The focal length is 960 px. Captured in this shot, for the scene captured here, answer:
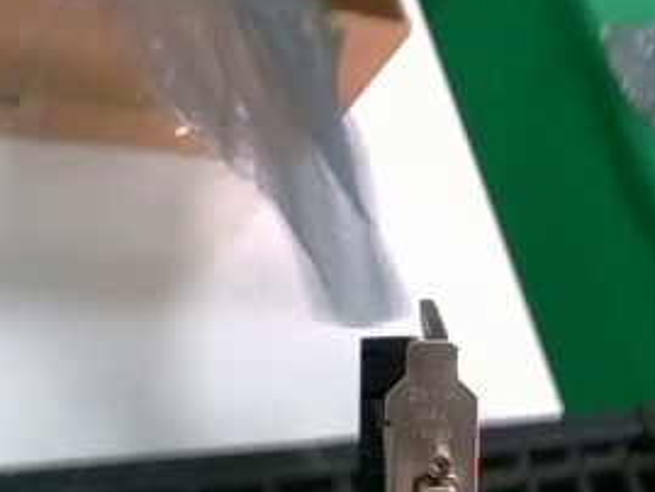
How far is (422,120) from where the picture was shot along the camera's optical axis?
82.2 centimetres

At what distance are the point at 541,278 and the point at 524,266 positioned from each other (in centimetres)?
3.1

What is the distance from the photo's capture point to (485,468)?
513mm

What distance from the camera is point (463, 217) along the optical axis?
789 mm

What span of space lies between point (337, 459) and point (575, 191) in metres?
0.72

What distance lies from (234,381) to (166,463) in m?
0.20

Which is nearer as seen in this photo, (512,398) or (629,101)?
(512,398)

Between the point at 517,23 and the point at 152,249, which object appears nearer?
the point at 152,249

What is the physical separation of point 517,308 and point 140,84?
35.4 centimetres

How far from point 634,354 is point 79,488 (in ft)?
2.48

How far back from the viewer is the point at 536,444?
0.53 m

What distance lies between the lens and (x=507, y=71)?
1.20m

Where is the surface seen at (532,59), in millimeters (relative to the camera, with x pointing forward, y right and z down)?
(1161, 253, -230)

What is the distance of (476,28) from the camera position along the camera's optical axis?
49.11 inches

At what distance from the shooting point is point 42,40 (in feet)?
1.77

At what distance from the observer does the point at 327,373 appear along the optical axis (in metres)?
0.65

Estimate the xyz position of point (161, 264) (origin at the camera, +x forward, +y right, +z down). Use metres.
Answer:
(0.628, -0.107, 0.011)

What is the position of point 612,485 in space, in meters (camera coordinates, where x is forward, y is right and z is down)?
(0.552, 0.166, 0.139)

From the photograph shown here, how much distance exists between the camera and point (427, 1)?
1.33 m

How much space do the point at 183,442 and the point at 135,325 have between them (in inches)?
3.08
